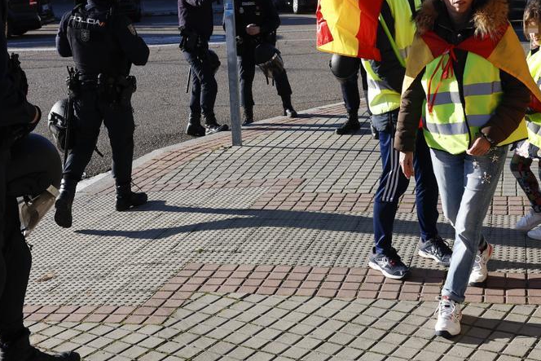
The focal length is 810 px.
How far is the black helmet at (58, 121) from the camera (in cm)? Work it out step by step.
Edges: (67, 98), (61, 151)
Physical span ~ 39.1 cm
Apparent span = sqrt((67 - 61)**2 + (151 - 98)**2) = 53 px
Distance = focal length * physical span / apparent span = 810 * 39.1 / 53 = 597.6 cm
